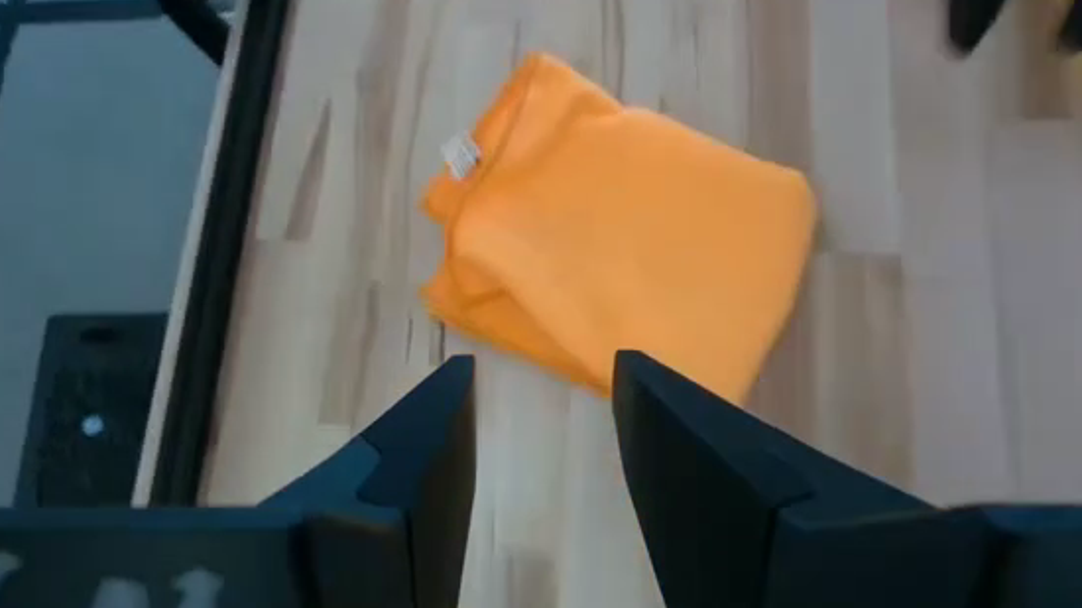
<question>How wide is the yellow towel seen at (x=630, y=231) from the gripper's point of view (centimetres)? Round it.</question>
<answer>Around 20 cm across.</answer>
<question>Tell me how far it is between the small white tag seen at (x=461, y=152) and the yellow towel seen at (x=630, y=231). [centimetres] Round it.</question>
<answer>Somewhere around 11 cm.</answer>
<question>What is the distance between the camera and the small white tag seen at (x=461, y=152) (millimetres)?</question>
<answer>Close to 394 mm.</answer>
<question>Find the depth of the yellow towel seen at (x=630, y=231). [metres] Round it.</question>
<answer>0.36 m from the camera.</answer>
